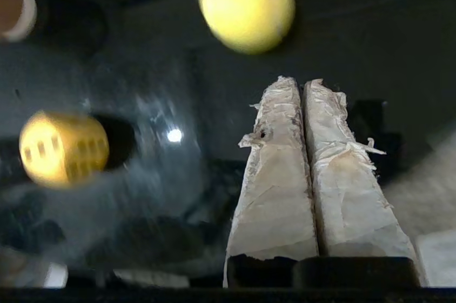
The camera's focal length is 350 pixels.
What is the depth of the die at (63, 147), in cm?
29.9
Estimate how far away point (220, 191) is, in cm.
29.6
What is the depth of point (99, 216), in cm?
33.0
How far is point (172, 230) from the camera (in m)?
0.307
